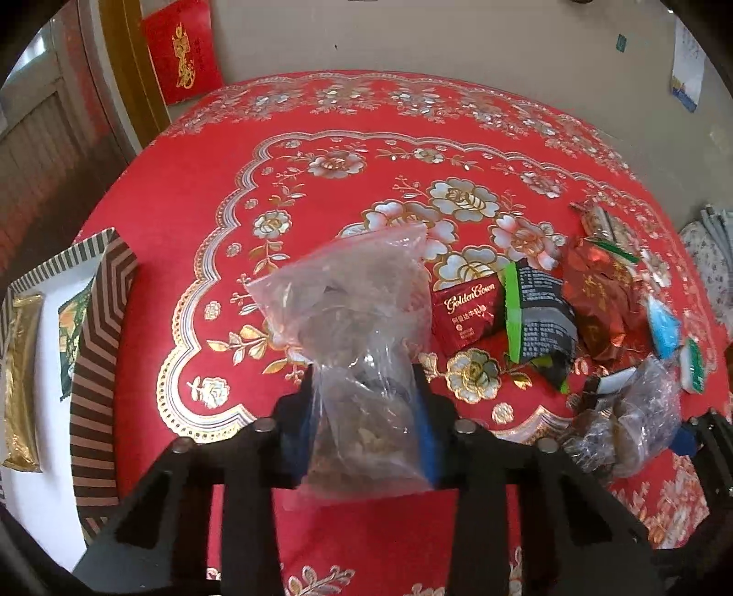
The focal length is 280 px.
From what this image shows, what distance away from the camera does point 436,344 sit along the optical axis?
139 millimetres

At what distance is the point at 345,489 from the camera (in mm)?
88

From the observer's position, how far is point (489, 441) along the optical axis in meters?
0.070

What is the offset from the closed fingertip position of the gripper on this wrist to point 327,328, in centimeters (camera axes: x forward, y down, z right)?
(-2.1, -2.5, -1.4)

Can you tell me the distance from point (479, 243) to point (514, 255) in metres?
0.026

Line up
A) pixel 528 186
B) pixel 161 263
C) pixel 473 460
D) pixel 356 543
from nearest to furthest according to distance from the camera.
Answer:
pixel 473 460 → pixel 356 543 → pixel 161 263 → pixel 528 186

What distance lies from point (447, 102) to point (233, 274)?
0.370 meters

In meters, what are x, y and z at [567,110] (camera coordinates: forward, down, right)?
(0.391, -0.432, 0.460)

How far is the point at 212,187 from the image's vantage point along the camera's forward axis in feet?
0.664

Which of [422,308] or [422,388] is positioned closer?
[422,388]

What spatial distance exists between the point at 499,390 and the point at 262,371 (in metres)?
0.119

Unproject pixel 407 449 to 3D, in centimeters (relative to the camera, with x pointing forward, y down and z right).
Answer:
(8.9, 5.1, 1.6)

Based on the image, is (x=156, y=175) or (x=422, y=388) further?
(x=156, y=175)

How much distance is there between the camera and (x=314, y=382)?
0.101 metres

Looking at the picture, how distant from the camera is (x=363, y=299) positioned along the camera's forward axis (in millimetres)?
115

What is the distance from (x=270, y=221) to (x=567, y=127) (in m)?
0.539

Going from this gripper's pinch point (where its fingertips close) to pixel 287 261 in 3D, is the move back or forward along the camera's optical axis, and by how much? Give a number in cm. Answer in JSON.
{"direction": "forward", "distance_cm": 3.2}

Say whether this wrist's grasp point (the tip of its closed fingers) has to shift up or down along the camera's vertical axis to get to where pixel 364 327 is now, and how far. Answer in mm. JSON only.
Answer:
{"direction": "up", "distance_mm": 25}

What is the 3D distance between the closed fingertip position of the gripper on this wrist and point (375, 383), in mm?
32

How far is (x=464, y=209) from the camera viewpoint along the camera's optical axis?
7.53 inches

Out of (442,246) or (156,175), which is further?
(156,175)

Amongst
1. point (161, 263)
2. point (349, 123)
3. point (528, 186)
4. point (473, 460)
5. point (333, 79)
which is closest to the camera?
point (473, 460)

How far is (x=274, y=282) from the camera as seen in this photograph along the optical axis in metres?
0.126

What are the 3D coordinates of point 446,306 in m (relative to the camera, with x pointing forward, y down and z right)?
(0.145, 0.002, 0.044)

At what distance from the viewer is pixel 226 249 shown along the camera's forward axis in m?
0.167

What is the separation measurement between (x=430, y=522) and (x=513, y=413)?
67 millimetres

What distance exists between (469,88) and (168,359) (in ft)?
1.867
